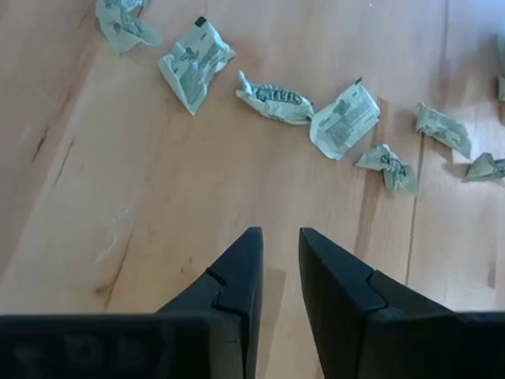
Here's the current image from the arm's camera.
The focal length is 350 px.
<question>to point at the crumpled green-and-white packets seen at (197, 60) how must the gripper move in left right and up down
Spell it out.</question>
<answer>left: forty-four millimetres, then up: fifty-five millimetres</answer>
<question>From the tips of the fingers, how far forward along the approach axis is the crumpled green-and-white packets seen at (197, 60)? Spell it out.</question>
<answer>one hundred eleven millimetres</answer>
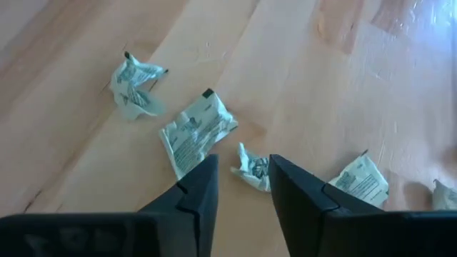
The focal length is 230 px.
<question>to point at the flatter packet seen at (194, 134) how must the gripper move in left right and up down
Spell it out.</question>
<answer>left: twenty-nine millimetres, then up: four millimetres</answer>
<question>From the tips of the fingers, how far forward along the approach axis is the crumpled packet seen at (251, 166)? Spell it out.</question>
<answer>eighteen millimetres</answer>
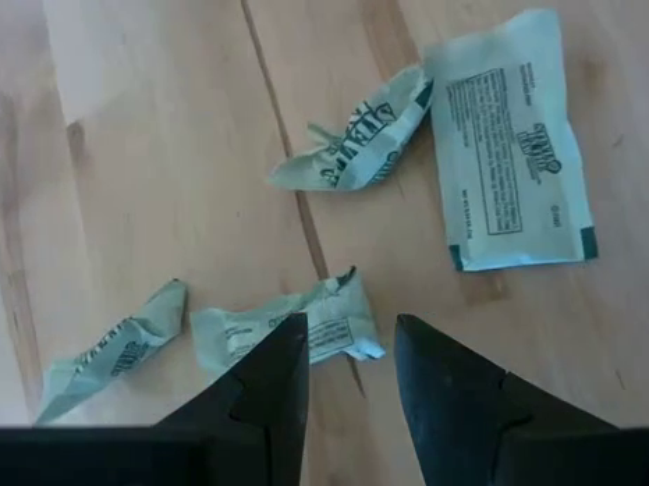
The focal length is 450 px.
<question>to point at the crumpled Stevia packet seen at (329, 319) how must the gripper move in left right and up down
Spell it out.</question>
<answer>left: six millimetres, then up: one millimetre</answer>
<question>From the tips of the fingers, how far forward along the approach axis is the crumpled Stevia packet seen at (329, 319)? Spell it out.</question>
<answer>six millimetres</answer>
